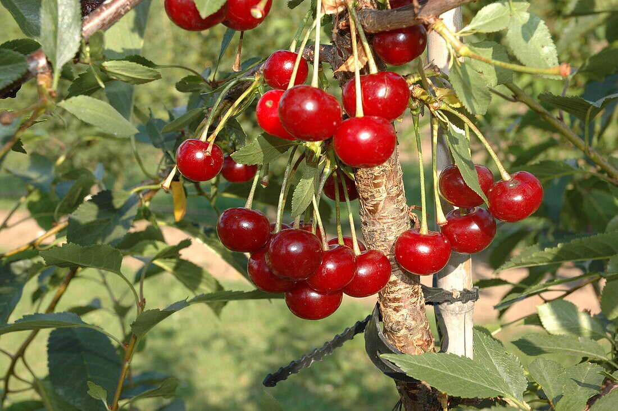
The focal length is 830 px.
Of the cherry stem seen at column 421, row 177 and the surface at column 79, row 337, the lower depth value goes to the cherry stem seen at column 421, row 177.
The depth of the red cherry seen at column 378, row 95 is 25 centimetres.
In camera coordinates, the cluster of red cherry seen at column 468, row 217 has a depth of 29 centimetres.
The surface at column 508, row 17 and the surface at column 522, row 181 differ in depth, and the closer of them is the surface at column 508, row 17.
